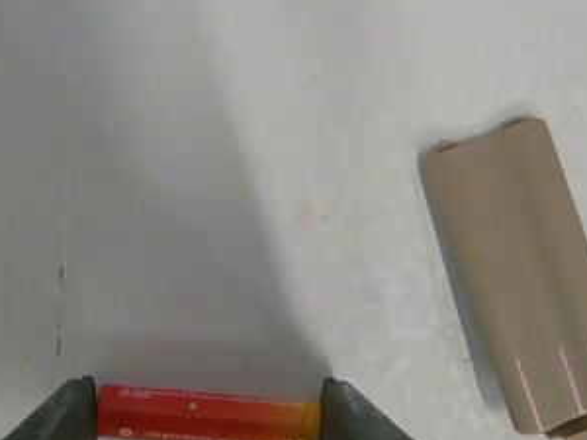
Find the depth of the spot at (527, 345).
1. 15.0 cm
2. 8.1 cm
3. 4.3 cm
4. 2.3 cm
1. 15.0 cm
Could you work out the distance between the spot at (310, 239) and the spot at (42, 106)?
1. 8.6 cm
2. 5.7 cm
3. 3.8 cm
2. 5.7 cm
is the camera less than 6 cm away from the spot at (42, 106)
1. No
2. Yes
1. No
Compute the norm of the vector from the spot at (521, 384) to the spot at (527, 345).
0.8 cm
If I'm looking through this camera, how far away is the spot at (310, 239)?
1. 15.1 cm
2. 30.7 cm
1. 15.1 cm
